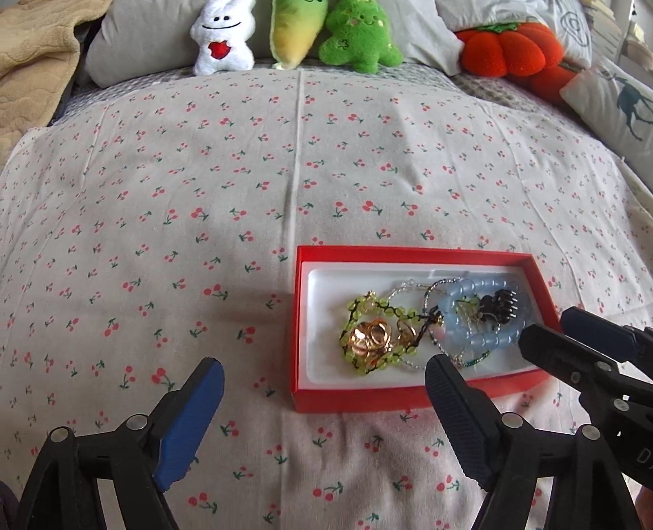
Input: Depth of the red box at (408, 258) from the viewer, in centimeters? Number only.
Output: 19.9
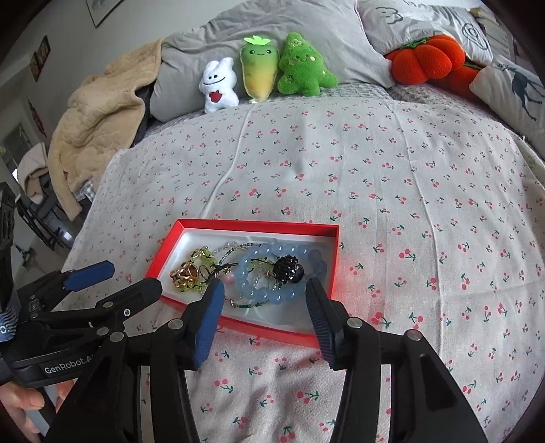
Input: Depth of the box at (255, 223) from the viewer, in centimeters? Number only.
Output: 19.5
